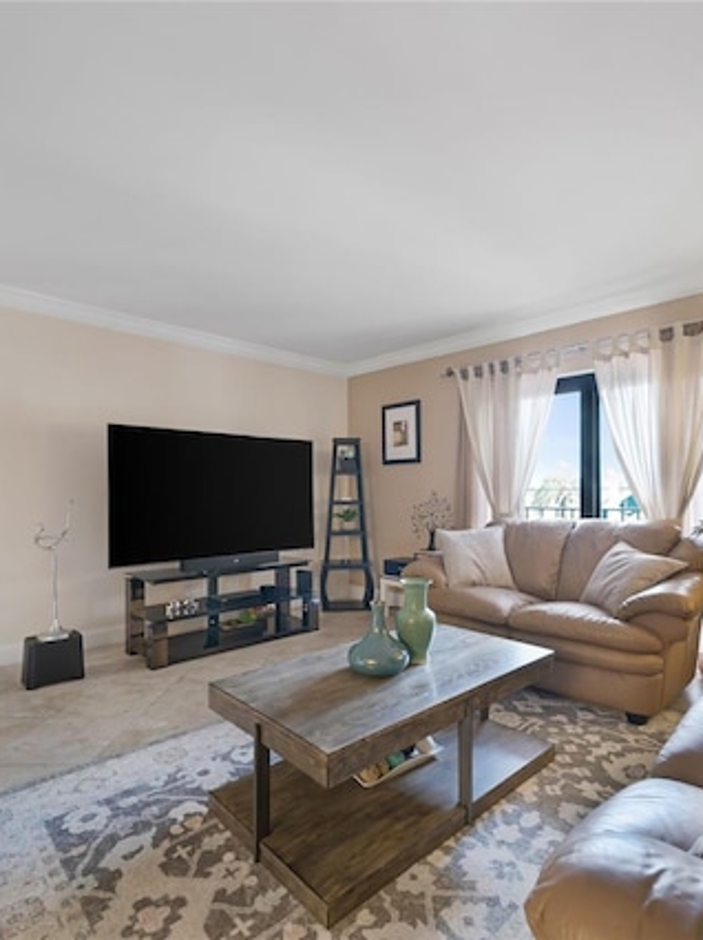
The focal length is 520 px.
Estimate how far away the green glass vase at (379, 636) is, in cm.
197.1
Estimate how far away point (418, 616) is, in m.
2.096
